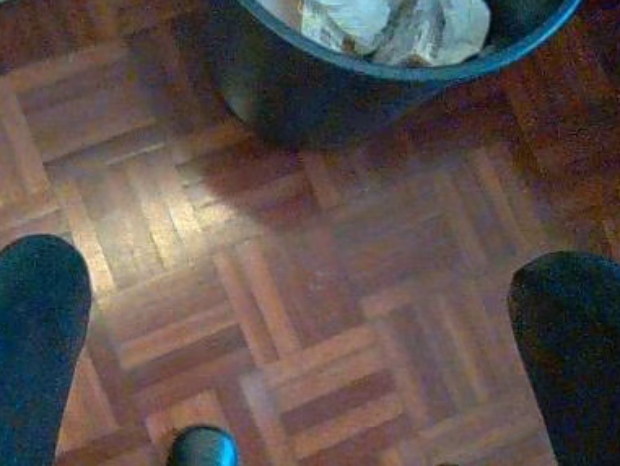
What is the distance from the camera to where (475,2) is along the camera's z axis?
0.512 metres

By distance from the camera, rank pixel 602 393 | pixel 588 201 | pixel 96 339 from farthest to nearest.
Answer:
pixel 588 201
pixel 96 339
pixel 602 393

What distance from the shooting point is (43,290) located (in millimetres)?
81

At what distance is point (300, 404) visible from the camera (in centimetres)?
62.8

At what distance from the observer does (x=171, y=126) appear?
64.2 cm

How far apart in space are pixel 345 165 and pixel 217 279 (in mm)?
174

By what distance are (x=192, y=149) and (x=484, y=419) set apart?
393mm

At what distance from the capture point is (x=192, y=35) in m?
0.657

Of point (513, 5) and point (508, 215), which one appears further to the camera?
point (508, 215)

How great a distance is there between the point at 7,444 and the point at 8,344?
1.0 centimetres

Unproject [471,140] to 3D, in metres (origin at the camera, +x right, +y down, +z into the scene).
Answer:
(0.167, -0.096, 0.707)

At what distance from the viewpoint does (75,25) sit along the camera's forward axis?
632 mm

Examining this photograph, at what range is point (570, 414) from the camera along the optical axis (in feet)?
0.291

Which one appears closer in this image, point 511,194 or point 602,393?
point 602,393

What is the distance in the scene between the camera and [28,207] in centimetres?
60.2

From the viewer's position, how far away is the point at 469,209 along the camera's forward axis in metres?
0.695

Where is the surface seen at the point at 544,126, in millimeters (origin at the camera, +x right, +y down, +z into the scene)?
(248, -113, 724)

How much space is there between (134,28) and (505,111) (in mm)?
396

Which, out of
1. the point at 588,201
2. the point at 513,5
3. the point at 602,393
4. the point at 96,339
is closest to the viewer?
the point at 602,393

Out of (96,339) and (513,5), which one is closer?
(513,5)

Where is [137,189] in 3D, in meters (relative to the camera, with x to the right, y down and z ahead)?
(-0.168, -0.041, 0.626)

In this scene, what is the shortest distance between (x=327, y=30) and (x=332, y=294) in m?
0.259

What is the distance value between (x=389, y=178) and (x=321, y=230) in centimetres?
9.0
